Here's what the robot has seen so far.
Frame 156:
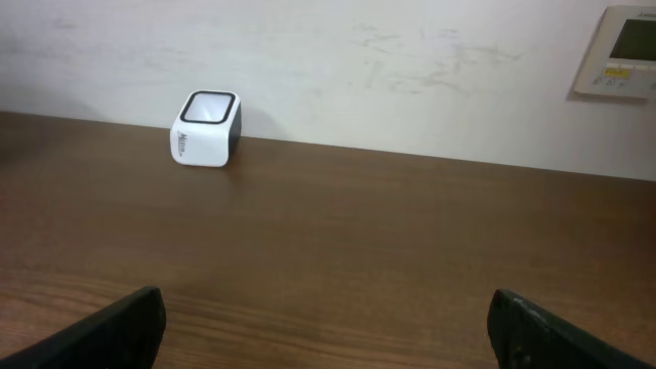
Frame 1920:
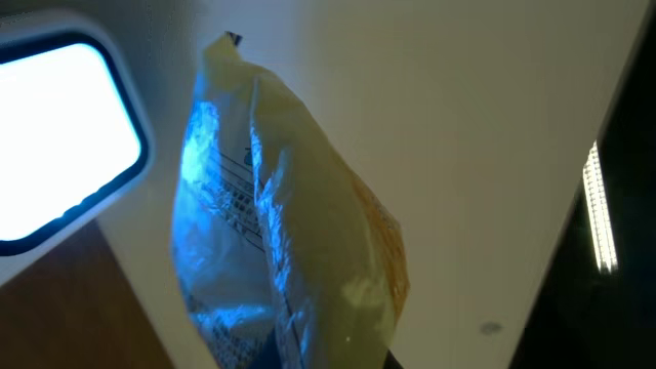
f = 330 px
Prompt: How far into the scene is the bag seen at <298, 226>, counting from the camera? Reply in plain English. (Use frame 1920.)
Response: That's 74 mm.

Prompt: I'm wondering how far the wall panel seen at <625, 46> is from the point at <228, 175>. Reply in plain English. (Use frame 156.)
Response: Looks like 634 mm.

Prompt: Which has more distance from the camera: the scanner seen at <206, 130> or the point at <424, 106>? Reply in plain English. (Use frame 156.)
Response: The point at <424, 106>.

